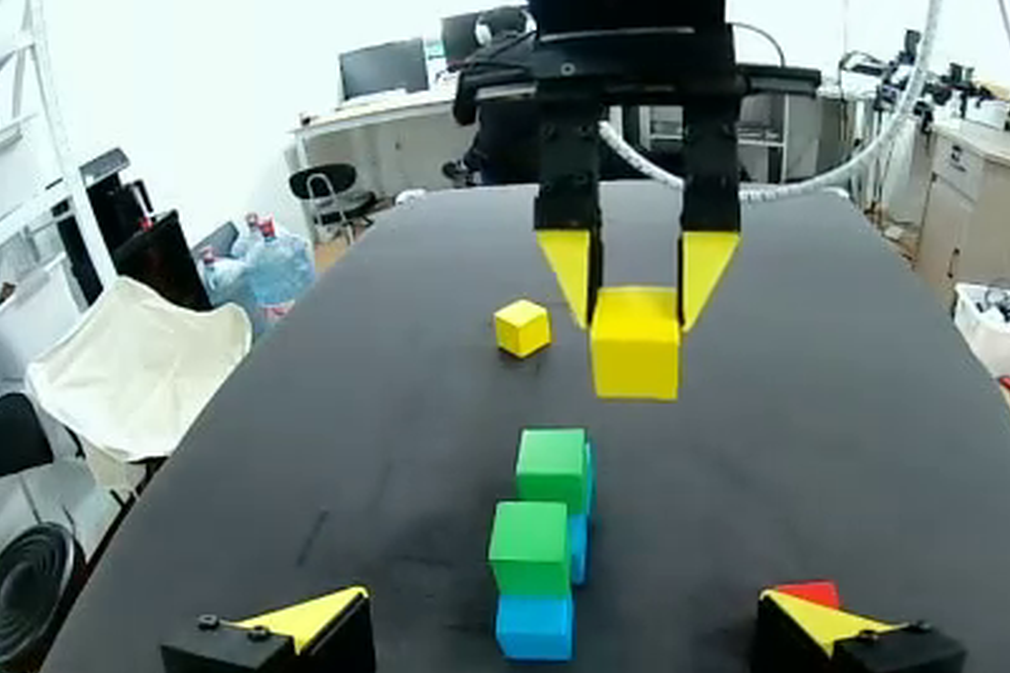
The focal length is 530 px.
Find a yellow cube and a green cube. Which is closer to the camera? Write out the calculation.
Yellow cube: pixel (633, 323), depth: about 18.5 cm
Green cube: pixel (527, 555), depth: about 20.6 cm
Compare the depths: 18.5 < 20.6
Closer: yellow cube
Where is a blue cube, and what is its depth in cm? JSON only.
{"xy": [532, 621], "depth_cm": 21.1}
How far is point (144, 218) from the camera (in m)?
1.328
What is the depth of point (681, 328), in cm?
18.4
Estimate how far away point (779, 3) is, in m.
2.019
